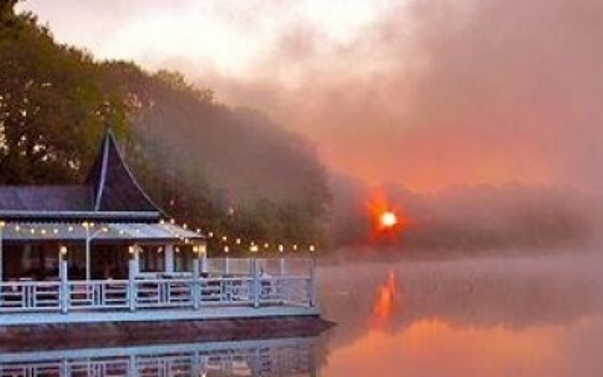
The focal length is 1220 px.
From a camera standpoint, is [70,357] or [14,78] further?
[14,78]

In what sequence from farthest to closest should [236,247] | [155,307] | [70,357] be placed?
[236,247], [155,307], [70,357]

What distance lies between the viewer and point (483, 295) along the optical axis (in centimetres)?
6359

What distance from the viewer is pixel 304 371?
1021 inches

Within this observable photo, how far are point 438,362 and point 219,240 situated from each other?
36.6m

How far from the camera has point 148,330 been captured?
107ft

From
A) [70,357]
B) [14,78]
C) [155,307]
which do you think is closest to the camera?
[70,357]

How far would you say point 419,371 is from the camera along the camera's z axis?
2714cm

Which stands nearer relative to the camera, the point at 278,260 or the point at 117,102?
the point at 278,260

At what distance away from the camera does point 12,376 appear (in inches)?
958

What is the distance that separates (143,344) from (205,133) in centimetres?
4535

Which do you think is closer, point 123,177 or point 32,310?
point 32,310

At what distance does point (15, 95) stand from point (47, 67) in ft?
5.57

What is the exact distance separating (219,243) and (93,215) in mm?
30513

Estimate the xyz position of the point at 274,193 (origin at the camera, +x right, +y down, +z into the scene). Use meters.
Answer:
(-1.73, 0.34, 76.96)

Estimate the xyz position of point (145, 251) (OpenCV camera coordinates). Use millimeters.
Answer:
(-4813, 1937, 37378)

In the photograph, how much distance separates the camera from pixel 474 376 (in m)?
26.1

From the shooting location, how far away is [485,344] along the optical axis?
33642mm

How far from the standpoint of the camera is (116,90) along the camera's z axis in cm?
5749

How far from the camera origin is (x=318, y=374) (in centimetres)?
2560

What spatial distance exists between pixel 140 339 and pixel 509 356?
9544 millimetres

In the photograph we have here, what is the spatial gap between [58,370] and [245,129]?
181 feet

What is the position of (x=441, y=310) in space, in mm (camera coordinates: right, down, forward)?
(5727, 5015, 50095)
